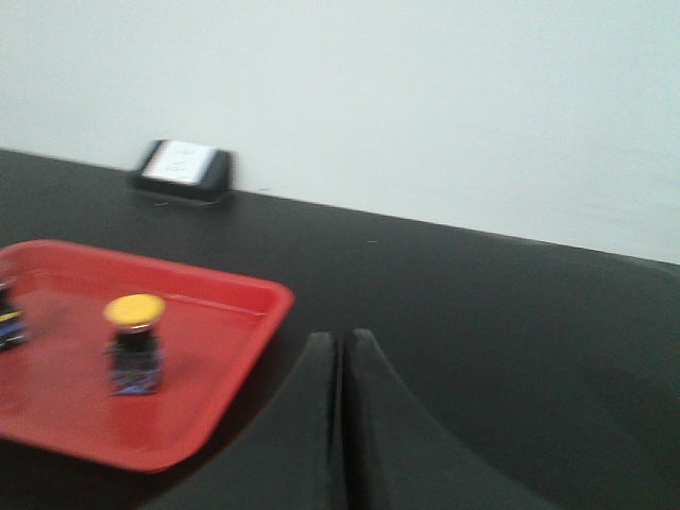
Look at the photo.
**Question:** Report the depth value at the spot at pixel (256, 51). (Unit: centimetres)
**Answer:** 85.3cm

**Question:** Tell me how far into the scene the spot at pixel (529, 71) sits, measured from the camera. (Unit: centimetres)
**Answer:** 77.2cm

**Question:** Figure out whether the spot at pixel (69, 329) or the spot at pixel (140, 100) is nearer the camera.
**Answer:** the spot at pixel (69, 329)

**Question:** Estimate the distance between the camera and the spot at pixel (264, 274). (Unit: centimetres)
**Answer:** 66.3cm

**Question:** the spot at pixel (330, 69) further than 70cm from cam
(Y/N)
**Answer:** Y

